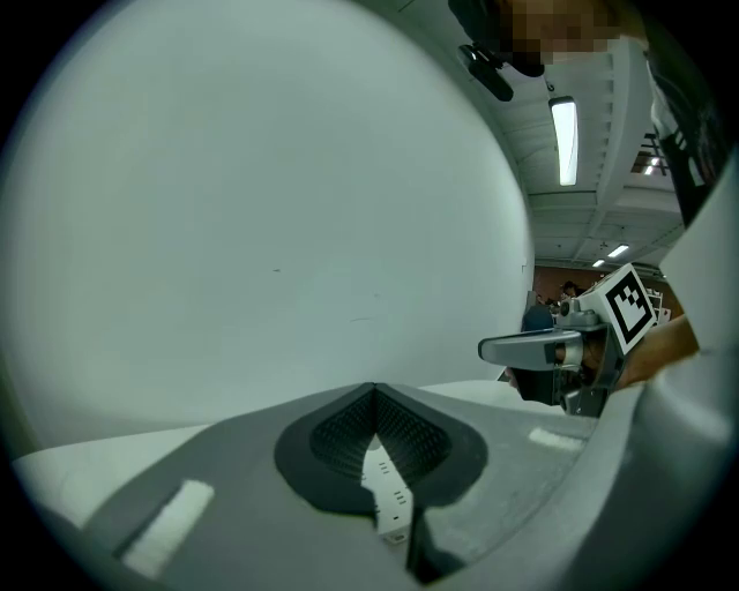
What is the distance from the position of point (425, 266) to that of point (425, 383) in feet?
1.303

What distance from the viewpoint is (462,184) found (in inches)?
21.43

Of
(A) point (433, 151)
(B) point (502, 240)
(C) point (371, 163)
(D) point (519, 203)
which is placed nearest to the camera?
(C) point (371, 163)

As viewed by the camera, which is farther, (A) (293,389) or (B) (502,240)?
(B) (502,240)

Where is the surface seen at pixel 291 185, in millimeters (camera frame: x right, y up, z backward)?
(-125, 171, -228)

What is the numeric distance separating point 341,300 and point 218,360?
220 mm

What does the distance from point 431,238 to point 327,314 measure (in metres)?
0.344

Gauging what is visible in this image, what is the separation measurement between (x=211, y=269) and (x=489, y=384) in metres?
0.609

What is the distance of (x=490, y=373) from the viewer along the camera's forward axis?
120.8cm

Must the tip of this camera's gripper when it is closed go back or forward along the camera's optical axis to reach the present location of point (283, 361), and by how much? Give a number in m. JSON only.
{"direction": "forward", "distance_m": 0.146}

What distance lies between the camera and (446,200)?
0.482 meters

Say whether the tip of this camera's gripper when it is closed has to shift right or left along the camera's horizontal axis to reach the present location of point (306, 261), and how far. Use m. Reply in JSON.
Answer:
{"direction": "left", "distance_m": 0.112}

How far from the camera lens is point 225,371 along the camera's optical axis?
20.2 centimetres

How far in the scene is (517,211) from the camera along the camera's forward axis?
4.205ft

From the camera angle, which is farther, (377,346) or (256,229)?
(377,346)

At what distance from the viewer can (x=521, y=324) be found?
83.19 inches

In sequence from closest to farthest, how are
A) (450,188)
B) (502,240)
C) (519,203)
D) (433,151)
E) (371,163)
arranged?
(371,163), (433,151), (450,188), (502,240), (519,203)

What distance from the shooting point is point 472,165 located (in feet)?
1.965

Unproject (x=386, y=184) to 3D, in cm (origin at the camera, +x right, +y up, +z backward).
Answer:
(3.0, 23.9, -33.3)

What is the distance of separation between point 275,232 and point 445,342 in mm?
595

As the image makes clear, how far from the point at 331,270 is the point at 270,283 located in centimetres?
10.2

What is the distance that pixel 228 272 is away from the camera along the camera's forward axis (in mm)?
196

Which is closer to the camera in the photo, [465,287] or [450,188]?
[450,188]

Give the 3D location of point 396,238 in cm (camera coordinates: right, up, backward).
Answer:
(5.3, 12.7, -37.0)

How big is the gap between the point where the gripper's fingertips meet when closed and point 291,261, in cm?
21.8

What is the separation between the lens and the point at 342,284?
12.03 inches

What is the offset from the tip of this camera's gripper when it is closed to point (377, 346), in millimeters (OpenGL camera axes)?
(2, -62, -269)
